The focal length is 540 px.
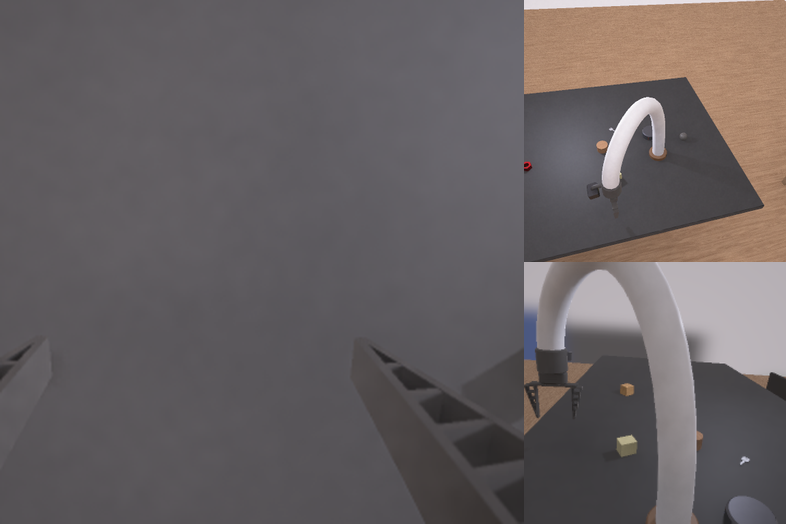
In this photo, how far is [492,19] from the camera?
0.666 ft

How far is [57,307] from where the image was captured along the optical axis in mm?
211

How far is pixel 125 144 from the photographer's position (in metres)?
0.20

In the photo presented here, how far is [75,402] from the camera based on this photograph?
8.73 inches

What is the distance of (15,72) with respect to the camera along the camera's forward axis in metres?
0.19

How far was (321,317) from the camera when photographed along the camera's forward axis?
0.22 meters

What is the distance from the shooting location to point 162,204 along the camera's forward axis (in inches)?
8.12

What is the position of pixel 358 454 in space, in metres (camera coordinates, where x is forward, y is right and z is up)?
(0.243, 0.047, -0.092)

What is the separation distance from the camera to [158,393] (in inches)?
8.84

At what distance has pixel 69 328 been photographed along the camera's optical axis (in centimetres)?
21.4
